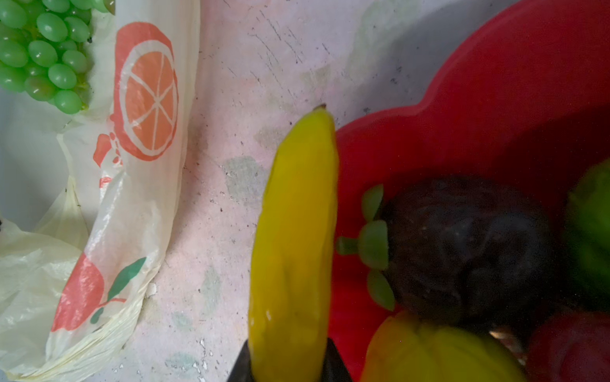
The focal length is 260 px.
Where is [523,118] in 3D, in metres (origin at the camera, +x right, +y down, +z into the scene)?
(0.087, -0.027, 0.115)

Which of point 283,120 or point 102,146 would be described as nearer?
point 283,120

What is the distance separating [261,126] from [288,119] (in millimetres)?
20

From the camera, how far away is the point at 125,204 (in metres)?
0.14

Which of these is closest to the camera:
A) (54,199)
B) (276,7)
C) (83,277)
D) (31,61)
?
(83,277)

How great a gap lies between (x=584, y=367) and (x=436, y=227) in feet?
0.16

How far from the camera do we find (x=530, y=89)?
0.352 feet

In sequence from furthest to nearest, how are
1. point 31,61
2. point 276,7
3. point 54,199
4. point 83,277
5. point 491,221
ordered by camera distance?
1. point 54,199
2. point 31,61
3. point 276,7
4. point 83,277
5. point 491,221

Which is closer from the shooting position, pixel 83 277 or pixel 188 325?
pixel 83 277

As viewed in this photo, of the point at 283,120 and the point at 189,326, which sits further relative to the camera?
the point at 189,326

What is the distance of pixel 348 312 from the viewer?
13.9 centimetres

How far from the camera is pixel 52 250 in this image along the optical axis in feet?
0.60

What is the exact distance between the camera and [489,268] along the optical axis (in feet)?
0.30

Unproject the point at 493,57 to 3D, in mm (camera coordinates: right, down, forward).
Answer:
(65, -44, 100)

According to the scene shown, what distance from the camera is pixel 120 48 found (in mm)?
115

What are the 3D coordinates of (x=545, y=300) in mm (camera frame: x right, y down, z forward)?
(83, 35, 99)

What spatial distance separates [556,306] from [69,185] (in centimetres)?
34.7

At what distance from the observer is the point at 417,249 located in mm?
100

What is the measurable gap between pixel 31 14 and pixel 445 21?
11.53 inches

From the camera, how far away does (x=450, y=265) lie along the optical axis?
95mm

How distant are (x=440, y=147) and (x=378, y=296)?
2.55 inches

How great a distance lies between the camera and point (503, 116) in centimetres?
11.3

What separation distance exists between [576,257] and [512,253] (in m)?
0.03
